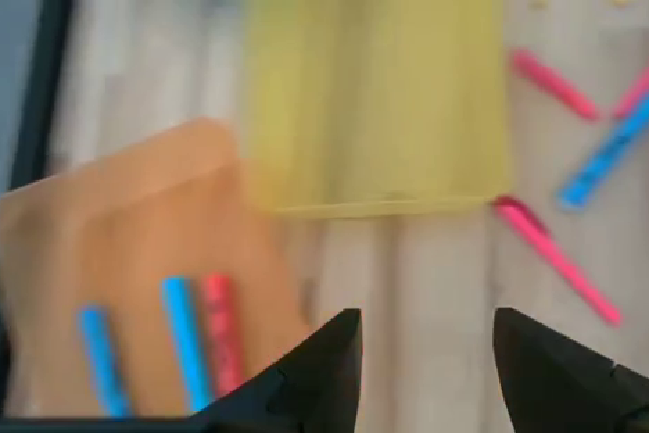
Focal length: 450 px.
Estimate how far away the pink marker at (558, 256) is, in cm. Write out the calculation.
Actual size ≈ 13.6 cm
Edge pixels: (500, 197), (621, 320)
Apparent size = √((621 - 500)² + (320 - 197)²) = 173 px
Distance = focal length × actual size / apparent size = 450 × 13.6 / 173 = 35.4 cm
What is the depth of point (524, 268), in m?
0.36
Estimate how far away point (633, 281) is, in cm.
35.9
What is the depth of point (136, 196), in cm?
38.7
